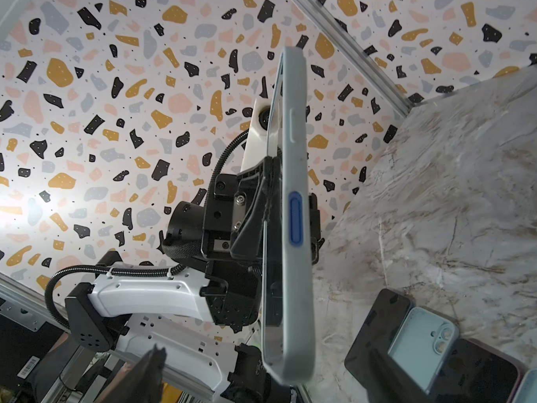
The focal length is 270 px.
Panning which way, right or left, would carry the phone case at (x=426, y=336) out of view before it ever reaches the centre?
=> left
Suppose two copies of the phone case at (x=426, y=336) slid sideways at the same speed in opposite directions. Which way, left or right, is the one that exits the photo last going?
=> left
